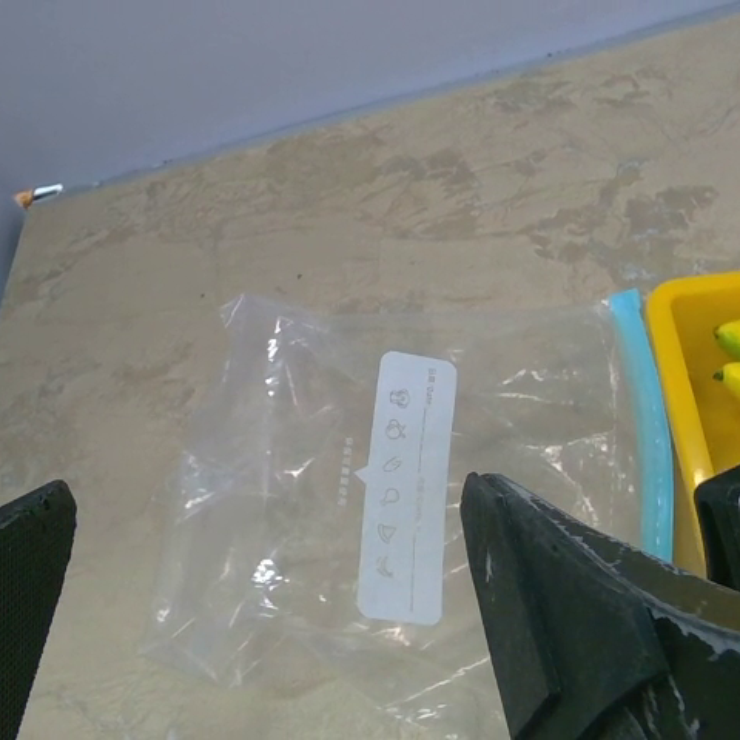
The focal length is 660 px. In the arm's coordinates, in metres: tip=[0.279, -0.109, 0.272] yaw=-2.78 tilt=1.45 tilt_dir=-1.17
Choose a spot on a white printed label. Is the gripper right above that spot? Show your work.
White printed label: at (406, 474)
Where the gripper would land: (441, 682)
Error right in the image: about 0.005 m (as if seen from straight overhead; perspective puts the point's pixel left of the landing spot)
Error up in the image: about 0.076 m
Image right, in the arm's axes = (cos(yaw), sin(yaw)) = (cos(-2.78), sin(-2.78)) = (-0.935, -0.354)
Image up, in the arm's axes = (-sin(yaw), cos(yaw)) = (0.354, -0.935)
Move = error right * image right + error up * image up = 0.005 * (-0.935, -0.354) + 0.076 * (0.354, -0.935) = (0.022, -0.073) m
Target = tip + move = (0.279, -0.109) + (0.022, -0.073) = (0.301, -0.182) m
Length of the move = sqrt(0.022^2 + (-0.073)^2) = 0.076 m
Lined up (within 0.02 m)? 0.076 >= 0.02, so no
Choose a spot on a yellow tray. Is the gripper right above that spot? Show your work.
Yellow tray: at (723, 438)
Where the gripper would land: (441, 682)
Error right in the image: about 0.172 m
Error up in the image: about 0.115 m
Image right, in the arm's axes = (cos(yaw), sin(yaw)) = (cos(-2.78), sin(-2.78)) = (-0.935, -0.354)
Image up, in the arm's axes = (-sin(yaw), cos(yaw)) = (0.354, -0.935)
Move = error right * image right + error up * image up = 0.172 * (-0.935, -0.354) + 0.115 * (0.354, -0.935) = (-0.120, -0.168) m
Target = tip + move = (0.279, -0.109) + (-0.120, -0.168) = (0.159, -0.277) m
Length of the move = sqrt((-0.120)^2 + (-0.168)^2) = 0.206 m
Lined up (within 0.02 m)? 0.206 >= 0.02, so no
